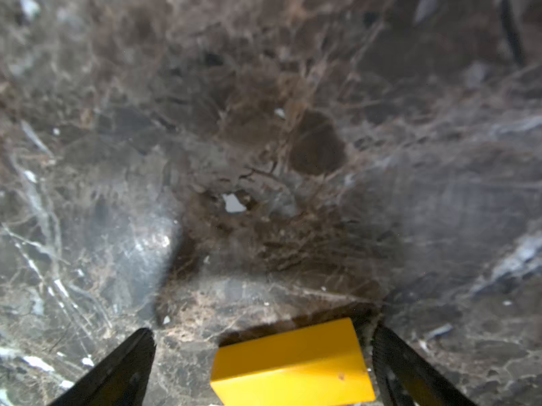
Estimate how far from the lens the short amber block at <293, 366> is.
3.3 in.
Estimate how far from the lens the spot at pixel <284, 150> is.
2.6 in.
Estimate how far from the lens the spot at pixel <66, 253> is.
3.3 in.
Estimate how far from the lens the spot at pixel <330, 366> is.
3.3 in.
